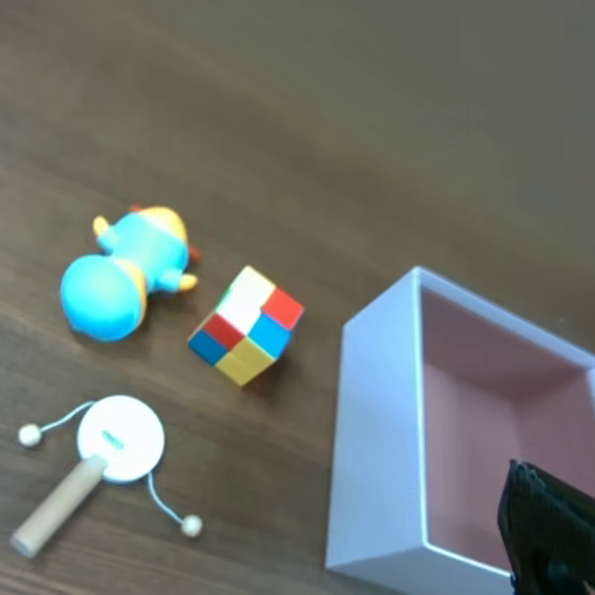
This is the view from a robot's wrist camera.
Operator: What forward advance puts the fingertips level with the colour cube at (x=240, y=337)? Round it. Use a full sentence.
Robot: Counting only the direction the gripper points, the colour cube at (x=240, y=337) is ahead of the jaw tips by 0.22 m.
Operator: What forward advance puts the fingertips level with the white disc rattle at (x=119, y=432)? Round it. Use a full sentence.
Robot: Counting only the direction the gripper points, the white disc rattle at (x=119, y=432) is ahead of the jaw tips by 0.17 m.
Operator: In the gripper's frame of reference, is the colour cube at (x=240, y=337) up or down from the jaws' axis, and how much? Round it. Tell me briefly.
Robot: Go 0.10 m down.
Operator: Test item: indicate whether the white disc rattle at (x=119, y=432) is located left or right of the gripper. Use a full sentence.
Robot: To grasp the white disc rattle at (x=119, y=432), the jaws have to slide left.
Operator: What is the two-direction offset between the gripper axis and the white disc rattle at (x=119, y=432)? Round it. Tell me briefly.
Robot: It's 0.07 m to the left and 0.13 m down.
